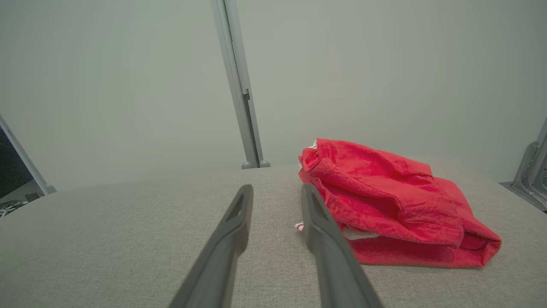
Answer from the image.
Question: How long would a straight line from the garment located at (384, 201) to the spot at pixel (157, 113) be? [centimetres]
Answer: 79.6 centimetres.

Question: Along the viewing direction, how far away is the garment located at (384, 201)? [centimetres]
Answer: 20.7 centimetres.

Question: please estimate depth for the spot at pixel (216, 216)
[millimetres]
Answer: 321 millimetres.

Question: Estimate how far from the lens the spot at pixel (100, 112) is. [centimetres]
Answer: 76.6 centimetres.

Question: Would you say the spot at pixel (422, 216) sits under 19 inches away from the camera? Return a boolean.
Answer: True

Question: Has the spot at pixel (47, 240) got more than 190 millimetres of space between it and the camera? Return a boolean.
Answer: True

